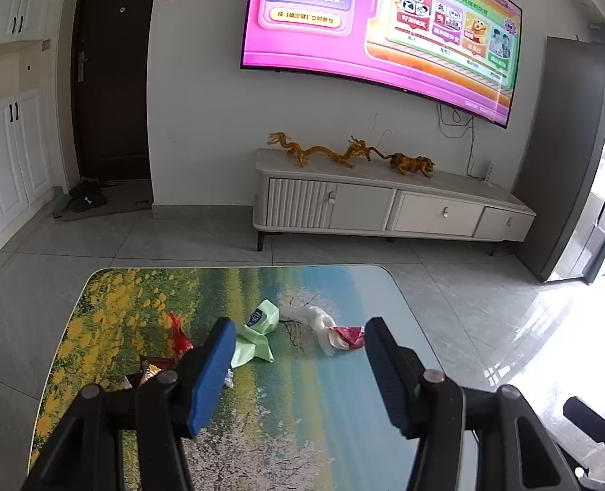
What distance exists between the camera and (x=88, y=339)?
30.8 centimetres

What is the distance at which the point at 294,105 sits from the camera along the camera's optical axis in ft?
3.94

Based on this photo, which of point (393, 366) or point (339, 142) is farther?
point (339, 142)

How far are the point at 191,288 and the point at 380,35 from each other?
1295 mm

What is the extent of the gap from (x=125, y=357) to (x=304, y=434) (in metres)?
0.26

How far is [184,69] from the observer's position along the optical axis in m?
1.04

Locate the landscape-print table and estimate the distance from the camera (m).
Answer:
[300,451], 0.245 m

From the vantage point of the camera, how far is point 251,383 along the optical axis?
313 mm

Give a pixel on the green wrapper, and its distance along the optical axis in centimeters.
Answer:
(259, 336), 33.4 centimeters

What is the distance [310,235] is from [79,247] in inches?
50.95

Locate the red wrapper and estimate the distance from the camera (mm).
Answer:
(348, 335), 358 mm

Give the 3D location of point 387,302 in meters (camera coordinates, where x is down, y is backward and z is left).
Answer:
(0.098, -0.457, -0.147)

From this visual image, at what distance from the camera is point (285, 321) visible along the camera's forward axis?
0.40 meters

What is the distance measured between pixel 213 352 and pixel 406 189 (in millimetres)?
1281

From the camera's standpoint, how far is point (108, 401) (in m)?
0.06

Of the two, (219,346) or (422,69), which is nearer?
(219,346)

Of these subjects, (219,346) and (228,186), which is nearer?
(219,346)

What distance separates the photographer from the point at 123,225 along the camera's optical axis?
53.57 inches

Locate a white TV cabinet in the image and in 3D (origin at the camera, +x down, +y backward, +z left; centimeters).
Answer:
(386, 212), at (-16.0, -128.1, -40.1)

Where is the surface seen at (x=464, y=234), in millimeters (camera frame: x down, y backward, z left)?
(-66, -1428, -944)

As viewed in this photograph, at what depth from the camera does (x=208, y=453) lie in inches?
8.91
